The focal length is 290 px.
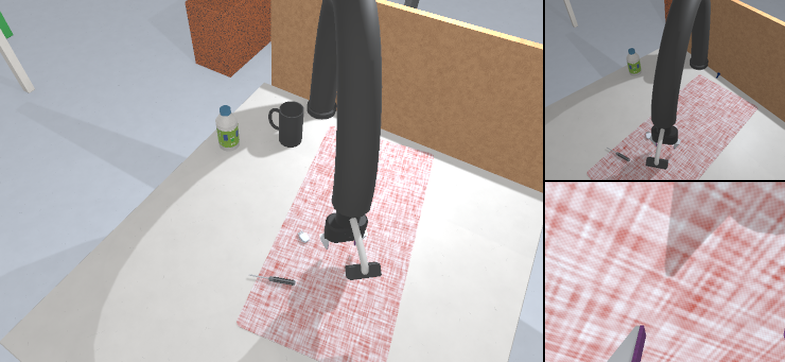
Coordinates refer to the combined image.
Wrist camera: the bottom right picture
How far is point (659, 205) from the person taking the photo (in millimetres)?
122

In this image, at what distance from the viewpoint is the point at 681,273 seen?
14.3cm

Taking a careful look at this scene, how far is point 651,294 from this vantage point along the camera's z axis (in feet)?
0.505

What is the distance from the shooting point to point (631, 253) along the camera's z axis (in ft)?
0.458

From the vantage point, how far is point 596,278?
0.497ft

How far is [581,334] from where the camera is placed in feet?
0.587

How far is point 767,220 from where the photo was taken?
120mm

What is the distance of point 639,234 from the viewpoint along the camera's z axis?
13.2cm

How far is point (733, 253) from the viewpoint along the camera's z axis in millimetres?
133
